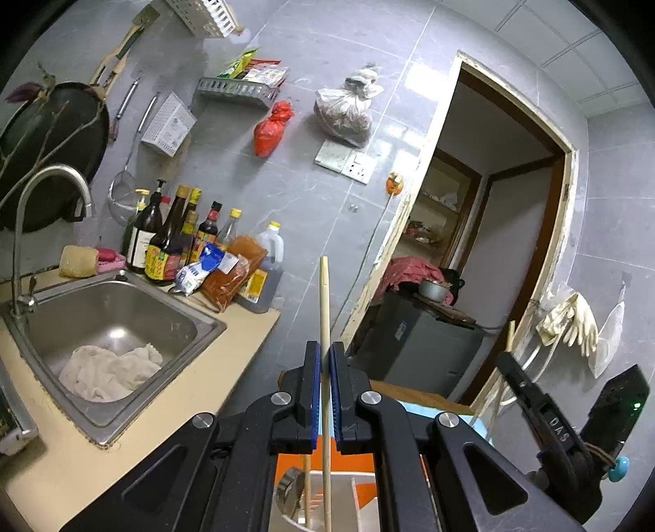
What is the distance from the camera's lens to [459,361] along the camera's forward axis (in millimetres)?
1240

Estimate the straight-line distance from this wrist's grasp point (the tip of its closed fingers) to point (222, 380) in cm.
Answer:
32.5

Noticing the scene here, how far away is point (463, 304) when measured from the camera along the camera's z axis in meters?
1.640

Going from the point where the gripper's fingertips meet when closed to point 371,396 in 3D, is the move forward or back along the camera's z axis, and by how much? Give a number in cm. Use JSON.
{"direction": "back", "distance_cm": 5.1}

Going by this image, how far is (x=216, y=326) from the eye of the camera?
529 mm

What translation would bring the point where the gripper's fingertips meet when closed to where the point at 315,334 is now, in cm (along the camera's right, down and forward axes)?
(-2.8, 12.4, 67.6)

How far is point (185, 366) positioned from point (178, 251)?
34.5cm

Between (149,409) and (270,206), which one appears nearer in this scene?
(149,409)

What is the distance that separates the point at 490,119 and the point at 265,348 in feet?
6.455

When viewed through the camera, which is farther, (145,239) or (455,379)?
(455,379)

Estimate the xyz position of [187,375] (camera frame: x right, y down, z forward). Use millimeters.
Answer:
(-220, 145, 347)

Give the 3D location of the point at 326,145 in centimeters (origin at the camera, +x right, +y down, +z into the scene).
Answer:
(0.7, -42.2, 67.6)

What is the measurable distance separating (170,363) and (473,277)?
1.861 meters

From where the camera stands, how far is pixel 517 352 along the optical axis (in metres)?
0.809

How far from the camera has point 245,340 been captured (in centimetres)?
53.7

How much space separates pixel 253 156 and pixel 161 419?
733mm

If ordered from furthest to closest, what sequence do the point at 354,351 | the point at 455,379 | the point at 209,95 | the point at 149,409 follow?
the point at 354,351
the point at 455,379
the point at 209,95
the point at 149,409

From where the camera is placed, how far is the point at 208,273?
0.632m

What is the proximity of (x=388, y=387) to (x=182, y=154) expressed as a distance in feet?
3.017

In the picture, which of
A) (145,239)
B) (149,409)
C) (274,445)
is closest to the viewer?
(274,445)

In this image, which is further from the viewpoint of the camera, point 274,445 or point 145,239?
point 145,239

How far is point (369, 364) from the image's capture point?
1504 mm

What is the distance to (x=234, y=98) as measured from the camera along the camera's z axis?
0.592 m

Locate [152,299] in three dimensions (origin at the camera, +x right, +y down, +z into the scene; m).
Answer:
(-0.416, 0.033, 0.513)

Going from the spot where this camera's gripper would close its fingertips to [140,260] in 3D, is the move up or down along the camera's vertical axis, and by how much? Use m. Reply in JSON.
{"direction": "up", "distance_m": 0.104}

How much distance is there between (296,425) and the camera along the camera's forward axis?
70mm

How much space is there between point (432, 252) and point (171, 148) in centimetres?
206.6
